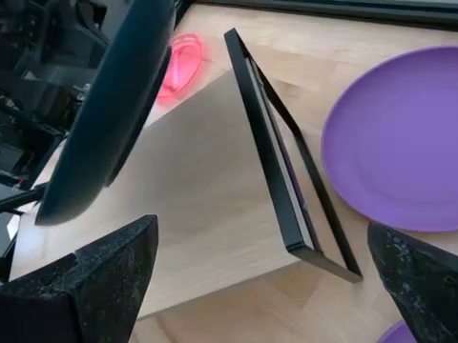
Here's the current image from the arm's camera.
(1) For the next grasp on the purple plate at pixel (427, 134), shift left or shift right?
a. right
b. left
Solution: a. right
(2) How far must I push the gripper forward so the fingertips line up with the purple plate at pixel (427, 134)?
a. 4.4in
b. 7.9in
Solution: b. 7.9in
